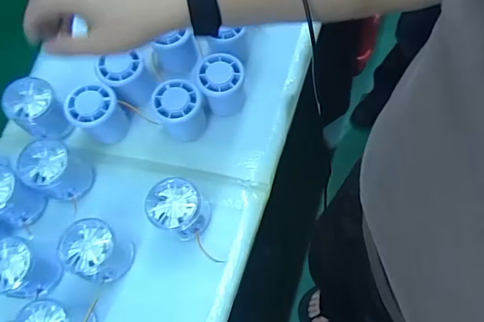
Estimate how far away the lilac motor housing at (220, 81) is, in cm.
47.3
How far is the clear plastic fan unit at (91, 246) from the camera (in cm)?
41.6
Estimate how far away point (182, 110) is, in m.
0.439
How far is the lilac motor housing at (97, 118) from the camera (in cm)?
46.4
